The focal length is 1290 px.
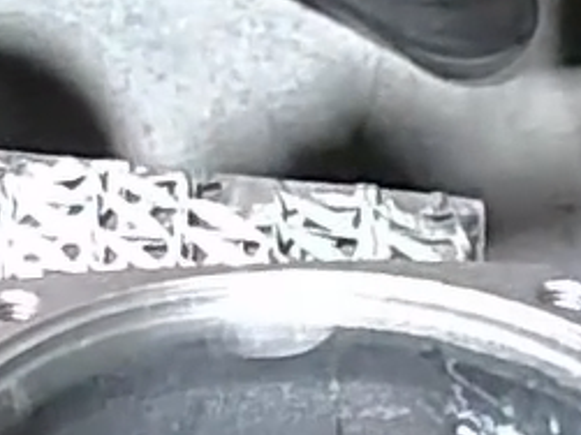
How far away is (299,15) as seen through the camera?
2.293 feet

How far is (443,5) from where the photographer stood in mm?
640

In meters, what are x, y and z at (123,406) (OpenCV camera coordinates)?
(-0.036, 0.041, 0.276)

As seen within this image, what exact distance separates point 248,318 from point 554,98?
0.443 meters

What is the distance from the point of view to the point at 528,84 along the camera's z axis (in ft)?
2.285

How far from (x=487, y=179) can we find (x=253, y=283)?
40.8 centimetres

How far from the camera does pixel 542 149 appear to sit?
0.684 m

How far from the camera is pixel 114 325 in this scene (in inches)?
10.64

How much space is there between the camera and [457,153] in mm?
682

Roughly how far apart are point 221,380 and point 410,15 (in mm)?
396

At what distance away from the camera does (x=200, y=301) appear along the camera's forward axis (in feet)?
0.917

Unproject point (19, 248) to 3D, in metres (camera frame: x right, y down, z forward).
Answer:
(-0.092, 0.011, 0.432)

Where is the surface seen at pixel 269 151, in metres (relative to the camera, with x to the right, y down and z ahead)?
(-0.011, -0.034, 0.674)

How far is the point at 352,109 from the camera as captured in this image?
0.687m

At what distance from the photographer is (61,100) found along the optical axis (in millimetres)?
668
